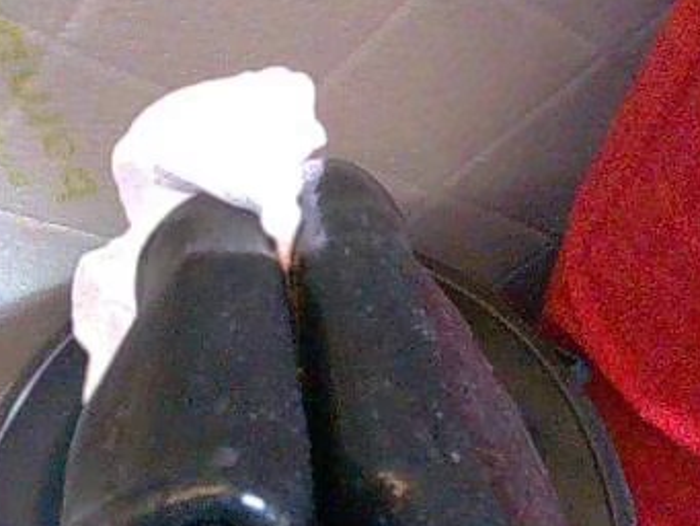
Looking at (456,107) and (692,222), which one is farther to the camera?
(456,107)

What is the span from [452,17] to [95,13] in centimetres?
14.6

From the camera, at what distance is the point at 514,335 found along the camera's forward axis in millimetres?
401

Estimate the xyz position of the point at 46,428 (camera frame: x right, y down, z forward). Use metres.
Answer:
(-0.157, 0.085, 0.419)

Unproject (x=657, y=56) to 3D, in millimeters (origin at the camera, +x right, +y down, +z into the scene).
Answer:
(105, -71, 296)

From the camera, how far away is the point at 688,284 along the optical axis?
0.325 meters

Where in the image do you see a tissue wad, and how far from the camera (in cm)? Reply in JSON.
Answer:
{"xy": [222, 146], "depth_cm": 8.5}

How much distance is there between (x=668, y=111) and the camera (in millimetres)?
289

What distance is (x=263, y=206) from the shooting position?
0.262 feet

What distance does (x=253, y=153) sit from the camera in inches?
3.32

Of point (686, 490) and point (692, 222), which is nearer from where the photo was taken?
point (692, 222)

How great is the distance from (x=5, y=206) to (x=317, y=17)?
17.4 cm

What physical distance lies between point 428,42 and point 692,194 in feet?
0.410

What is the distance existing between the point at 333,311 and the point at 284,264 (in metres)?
0.011

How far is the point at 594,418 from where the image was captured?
38.4 centimetres

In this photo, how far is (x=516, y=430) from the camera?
0.064 m

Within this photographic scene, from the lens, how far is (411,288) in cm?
7.1

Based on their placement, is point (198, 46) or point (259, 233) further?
point (198, 46)
